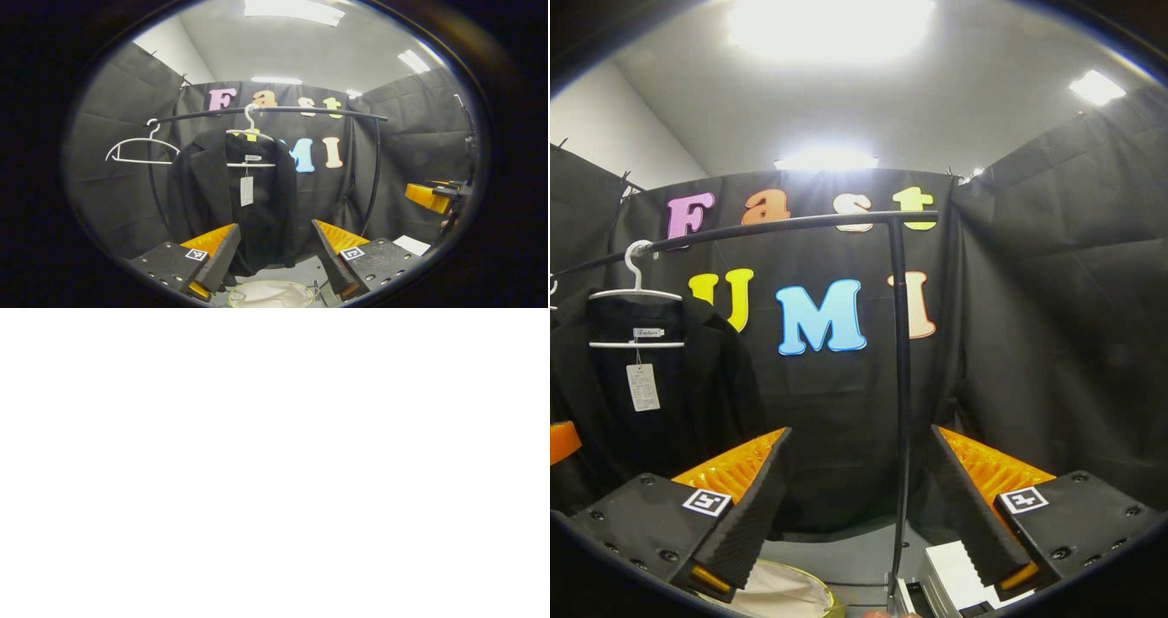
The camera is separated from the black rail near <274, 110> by forty-six centimetres.
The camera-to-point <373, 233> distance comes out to sixty-six centimetres.
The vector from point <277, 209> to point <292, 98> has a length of one hundred fifty-one centimetres.
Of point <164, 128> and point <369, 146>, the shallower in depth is point <369, 146>.
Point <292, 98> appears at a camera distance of one hundred fifty-six centimetres.
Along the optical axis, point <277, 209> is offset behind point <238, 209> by nine centimetres.
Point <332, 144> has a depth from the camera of one hundred forty-one centimetres.
